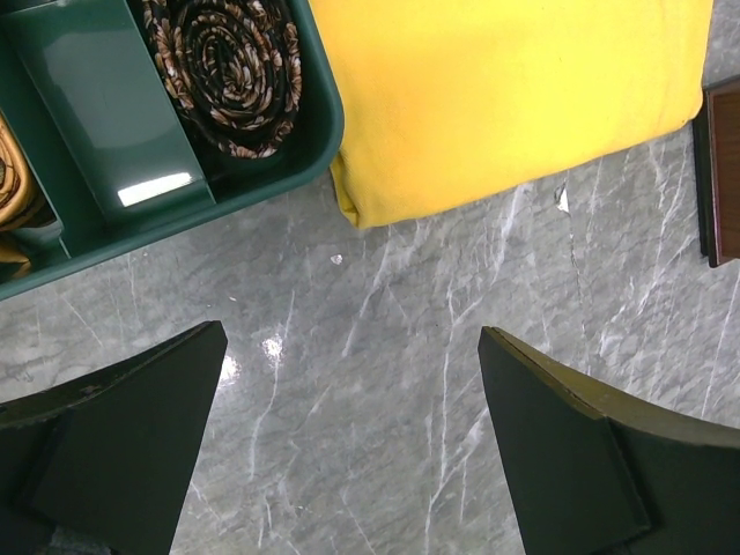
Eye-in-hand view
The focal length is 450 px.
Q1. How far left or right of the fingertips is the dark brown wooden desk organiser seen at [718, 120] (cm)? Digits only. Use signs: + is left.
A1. -26.7

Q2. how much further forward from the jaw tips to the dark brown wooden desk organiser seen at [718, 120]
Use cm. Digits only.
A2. 23.0

